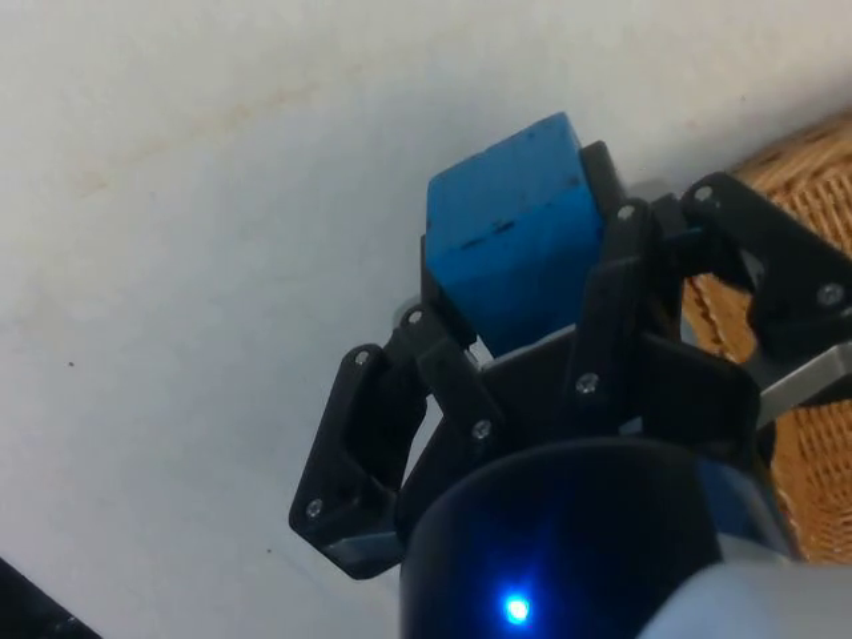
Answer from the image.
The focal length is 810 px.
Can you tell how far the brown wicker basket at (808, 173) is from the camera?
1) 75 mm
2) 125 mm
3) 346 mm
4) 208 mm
3

